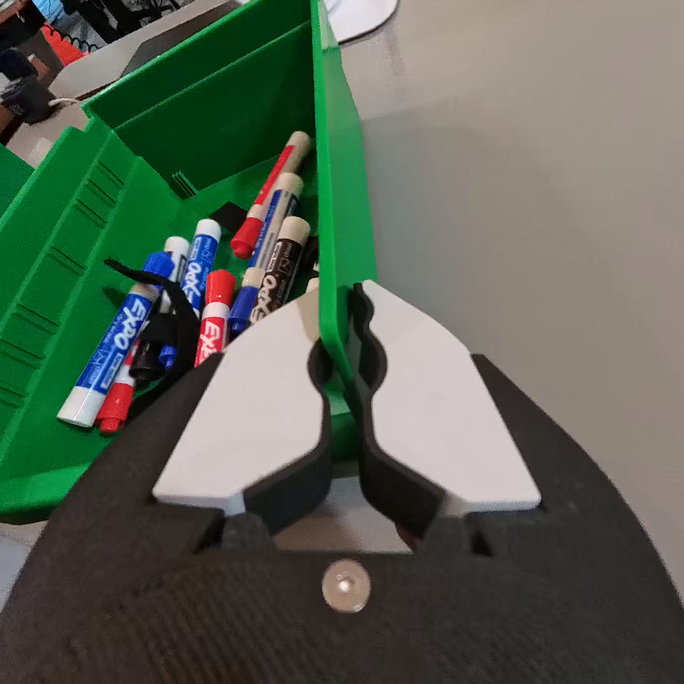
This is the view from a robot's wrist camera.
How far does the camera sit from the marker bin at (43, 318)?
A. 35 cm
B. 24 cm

B

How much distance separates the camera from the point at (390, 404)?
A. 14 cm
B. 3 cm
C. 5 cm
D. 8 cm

D

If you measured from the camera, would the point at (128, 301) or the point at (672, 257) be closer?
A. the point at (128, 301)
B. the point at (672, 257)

B

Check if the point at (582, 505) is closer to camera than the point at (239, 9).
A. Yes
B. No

A

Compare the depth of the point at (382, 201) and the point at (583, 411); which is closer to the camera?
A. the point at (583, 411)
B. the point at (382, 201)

A

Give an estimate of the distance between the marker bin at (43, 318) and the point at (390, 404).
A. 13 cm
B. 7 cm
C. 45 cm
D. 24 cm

D

